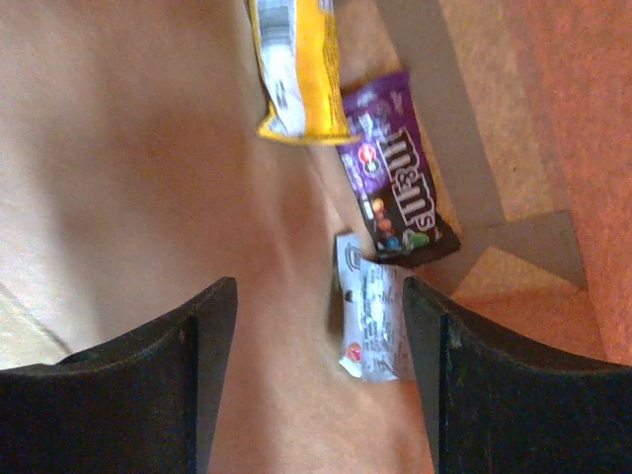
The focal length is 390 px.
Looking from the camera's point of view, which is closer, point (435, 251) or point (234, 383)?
point (234, 383)

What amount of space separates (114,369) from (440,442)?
0.083m

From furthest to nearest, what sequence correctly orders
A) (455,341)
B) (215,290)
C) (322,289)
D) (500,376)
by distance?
(322,289) > (215,290) > (455,341) > (500,376)

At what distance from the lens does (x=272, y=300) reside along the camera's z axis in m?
0.218

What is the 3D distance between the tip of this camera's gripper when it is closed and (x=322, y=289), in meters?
0.093

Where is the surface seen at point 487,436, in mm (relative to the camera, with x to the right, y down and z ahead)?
(32, 37, 74)

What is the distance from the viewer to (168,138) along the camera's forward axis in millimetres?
176

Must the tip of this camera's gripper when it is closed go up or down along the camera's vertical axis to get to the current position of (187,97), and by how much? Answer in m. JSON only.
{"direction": "up", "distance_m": 0.084}

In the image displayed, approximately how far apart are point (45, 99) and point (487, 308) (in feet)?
0.896

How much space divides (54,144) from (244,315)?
0.115m

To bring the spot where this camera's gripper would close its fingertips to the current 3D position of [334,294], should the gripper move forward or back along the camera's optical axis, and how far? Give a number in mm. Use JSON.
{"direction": "forward", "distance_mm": 99}

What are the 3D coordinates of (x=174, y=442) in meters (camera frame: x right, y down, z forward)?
(-0.033, 0.045, 0.085)

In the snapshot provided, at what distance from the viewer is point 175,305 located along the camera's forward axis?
184mm

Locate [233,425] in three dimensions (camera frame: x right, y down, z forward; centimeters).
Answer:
(-4.7, 9.8, 20.5)

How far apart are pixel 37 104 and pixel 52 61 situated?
18mm

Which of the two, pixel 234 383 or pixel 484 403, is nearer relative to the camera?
pixel 484 403

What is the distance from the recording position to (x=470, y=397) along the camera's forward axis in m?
0.082

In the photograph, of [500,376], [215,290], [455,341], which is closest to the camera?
[500,376]

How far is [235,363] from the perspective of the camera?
206mm

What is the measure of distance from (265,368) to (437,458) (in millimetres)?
129

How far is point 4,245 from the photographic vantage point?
140 millimetres

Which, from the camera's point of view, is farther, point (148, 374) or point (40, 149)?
point (40, 149)

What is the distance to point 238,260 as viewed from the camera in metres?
0.203

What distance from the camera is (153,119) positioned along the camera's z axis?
0.172 meters

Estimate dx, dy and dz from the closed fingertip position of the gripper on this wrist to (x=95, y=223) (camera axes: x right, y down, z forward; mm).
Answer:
(-93, -23, 10)

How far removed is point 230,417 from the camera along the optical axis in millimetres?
204

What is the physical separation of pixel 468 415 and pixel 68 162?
6.44 inches
